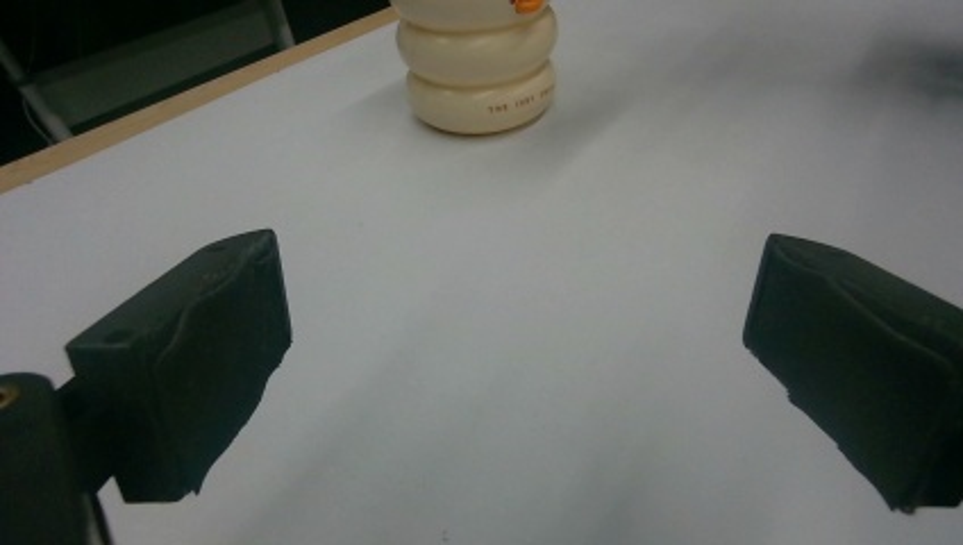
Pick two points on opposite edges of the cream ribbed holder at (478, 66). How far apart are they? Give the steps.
True span ≈ 9.1 cm
Edges: (409, 68), (553, 68)
Apparent span = 553 − 409 = 144 px
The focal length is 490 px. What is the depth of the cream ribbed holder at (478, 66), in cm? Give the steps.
Distance from the camera = focal length × true span / apparent span = 490 × 9.1 / 144 = 31.0 cm
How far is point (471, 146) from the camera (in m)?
0.32
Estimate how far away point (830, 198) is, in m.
0.26
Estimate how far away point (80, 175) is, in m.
0.33
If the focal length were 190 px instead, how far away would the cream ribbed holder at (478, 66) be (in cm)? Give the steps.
Distance from the camera = focal length × true span / apparent span = 190 × 9.1 / 144 = 12.0 cm
